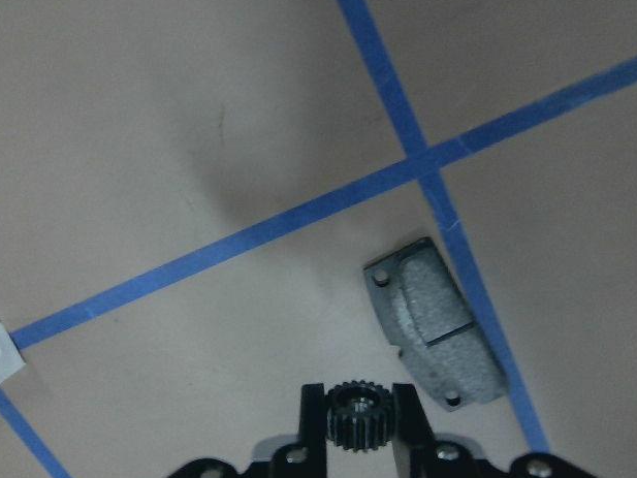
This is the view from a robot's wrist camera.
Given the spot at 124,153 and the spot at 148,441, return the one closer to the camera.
The spot at 124,153.
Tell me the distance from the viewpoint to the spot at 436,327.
Approximately 22.0 cm.
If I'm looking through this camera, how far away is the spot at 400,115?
Approximately 20.0 cm.
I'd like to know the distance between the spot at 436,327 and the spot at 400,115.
Approximately 9.7 cm.
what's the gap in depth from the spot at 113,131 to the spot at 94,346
Approximately 3.1 cm.
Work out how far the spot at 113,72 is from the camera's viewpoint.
Approximately 19.6 cm.
